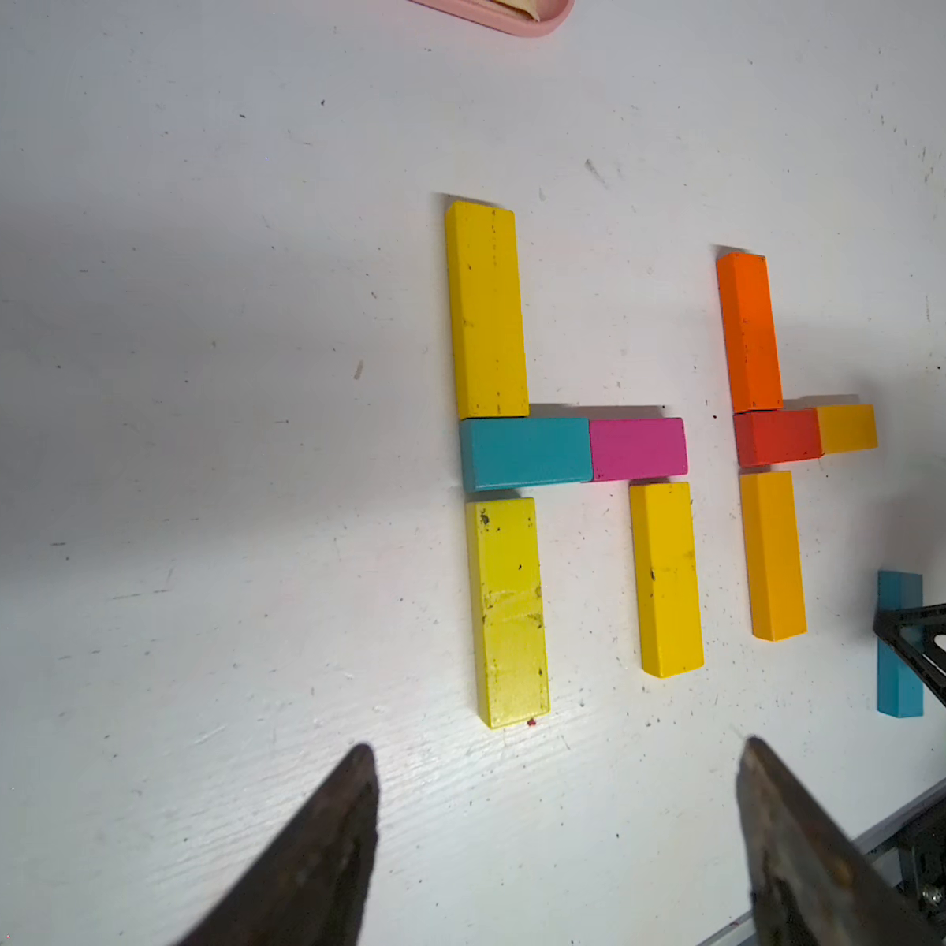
how far left right up down to get on the long yellow block @ (487, 310)
In millimetres, please.
29 mm to the left and 40 mm up in the gripper's own frame.
lateral/vertical alignment correction for the long orange block @ (749, 333)
In millimetres, please.
It needs 115 mm to the right and 12 mm up.
left or right to line up w/ the short teal block @ (525, 454)?
left
Where does the short magenta block @ (638, 446) sit laterally compared with the fingertips (millimetres)?
43 mm to the right.
Which is closest to the pincers, the short red block @ (779, 439) or the short amber block @ (847, 427)?
The short red block is the closer one.
Can you tell me the distance from the gripper's fingers to the long amber block @ (772, 553) (millimetres)?
It's 245 mm.
